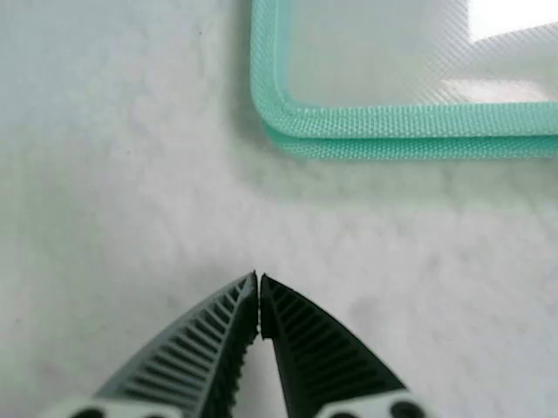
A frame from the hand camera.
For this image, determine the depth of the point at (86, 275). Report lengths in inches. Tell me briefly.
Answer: The camera depth at the point at (86, 275) is 6.2 inches.
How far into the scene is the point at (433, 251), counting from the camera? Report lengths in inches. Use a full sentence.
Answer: Judging by eye, the point at (433, 251) is 5.4 inches from the camera.
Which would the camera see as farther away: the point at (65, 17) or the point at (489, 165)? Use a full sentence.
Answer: Of the point at (65, 17) and the point at (489, 165), the one farther from the camera is the point at (65, 17).
